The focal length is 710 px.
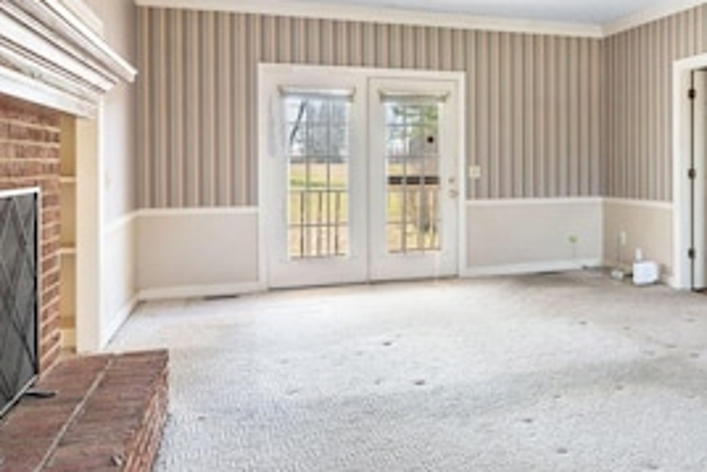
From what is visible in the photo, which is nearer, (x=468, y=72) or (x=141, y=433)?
(x=141, y=433)

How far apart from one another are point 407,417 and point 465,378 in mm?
612

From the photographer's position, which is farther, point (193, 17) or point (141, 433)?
point (193, 17)

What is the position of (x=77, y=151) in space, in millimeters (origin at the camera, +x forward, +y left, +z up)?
(4484, 1496, 510)

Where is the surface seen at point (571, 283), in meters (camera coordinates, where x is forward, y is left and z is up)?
(6.31, -2.02, -0.43)

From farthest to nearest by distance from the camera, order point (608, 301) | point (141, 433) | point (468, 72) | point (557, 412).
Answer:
point (468, 72)
point (608, 301)
point (557, 412)
point (141, 433)

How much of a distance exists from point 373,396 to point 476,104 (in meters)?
3.91

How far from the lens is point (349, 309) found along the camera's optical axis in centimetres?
567

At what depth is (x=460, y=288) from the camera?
630cm

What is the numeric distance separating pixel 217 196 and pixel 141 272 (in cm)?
84

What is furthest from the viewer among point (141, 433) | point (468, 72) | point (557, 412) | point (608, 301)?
point (468, 72)

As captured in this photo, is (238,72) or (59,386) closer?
(59,386)

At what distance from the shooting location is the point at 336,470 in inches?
111

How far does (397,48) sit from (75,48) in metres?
4.33

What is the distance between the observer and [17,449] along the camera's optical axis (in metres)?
2.38

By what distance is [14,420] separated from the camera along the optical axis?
2.63m

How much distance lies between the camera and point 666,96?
5935mm

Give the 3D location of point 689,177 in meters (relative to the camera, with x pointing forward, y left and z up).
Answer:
(5.81, -2.98, 0.51)

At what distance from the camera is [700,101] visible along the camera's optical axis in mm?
5668

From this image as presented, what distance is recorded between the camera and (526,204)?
22.9 ft

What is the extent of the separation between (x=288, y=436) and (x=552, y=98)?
16.1 ft

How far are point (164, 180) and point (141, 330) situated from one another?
156cm

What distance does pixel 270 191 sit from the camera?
652 cm
